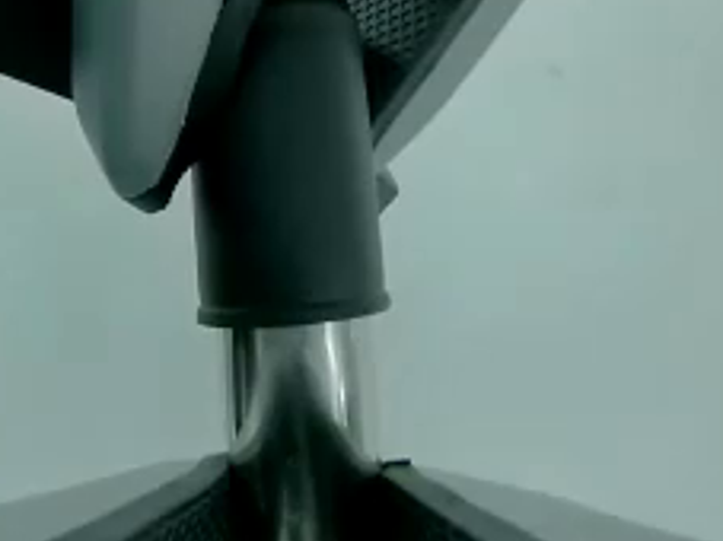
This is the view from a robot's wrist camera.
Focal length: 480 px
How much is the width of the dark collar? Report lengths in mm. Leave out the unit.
40
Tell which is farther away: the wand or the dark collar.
dark collar
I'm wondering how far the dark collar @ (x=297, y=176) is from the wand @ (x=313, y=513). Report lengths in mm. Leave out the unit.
67
